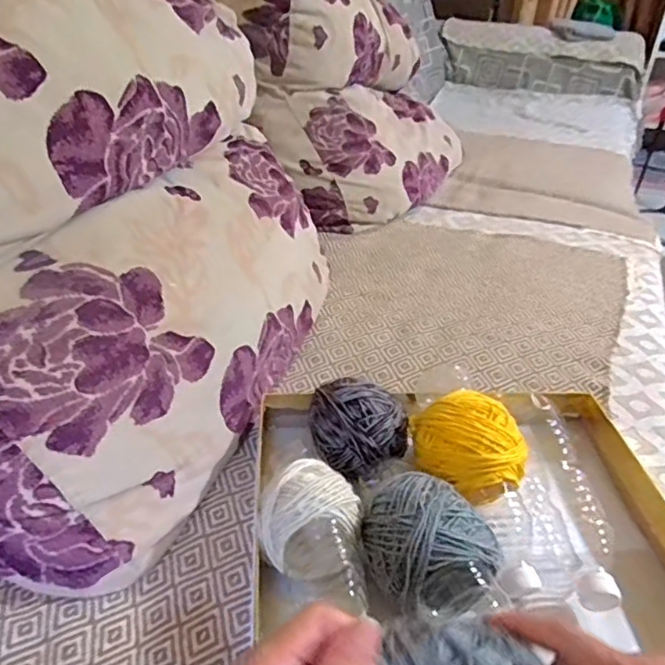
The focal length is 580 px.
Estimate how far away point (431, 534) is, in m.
0.427
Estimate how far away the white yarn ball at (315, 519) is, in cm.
48.3
